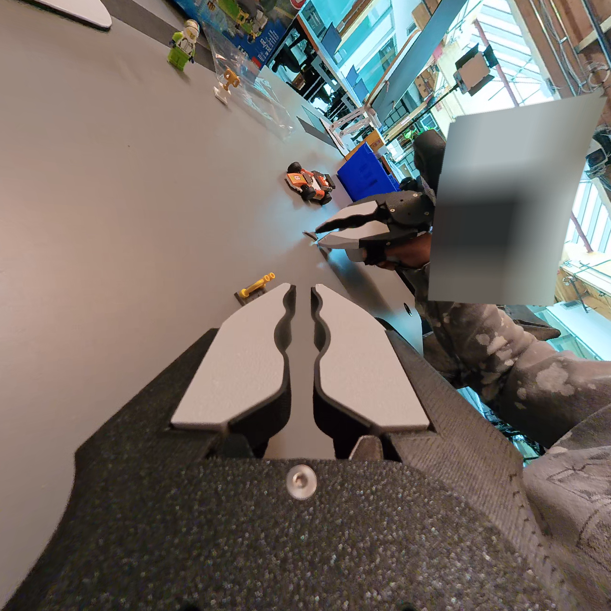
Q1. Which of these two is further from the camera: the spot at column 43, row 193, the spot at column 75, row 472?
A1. The spot at column 43, row 193.

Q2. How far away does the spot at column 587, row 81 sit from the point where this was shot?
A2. 340.2 cm.

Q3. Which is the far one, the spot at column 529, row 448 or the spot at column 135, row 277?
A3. The spot at column 529, row 448.

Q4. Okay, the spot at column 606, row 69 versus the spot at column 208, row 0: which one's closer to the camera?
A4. The spot at column 208, row 0.

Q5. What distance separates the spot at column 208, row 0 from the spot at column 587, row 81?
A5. 555.6 cm.

